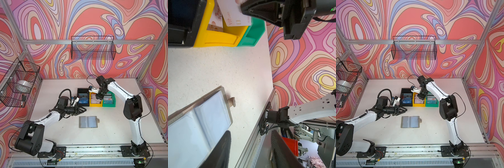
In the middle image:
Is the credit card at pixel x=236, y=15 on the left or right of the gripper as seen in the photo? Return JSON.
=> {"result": "left"}
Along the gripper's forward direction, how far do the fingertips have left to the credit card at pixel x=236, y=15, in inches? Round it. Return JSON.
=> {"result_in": 6}
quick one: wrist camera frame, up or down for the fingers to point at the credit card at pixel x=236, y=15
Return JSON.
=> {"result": "up"}
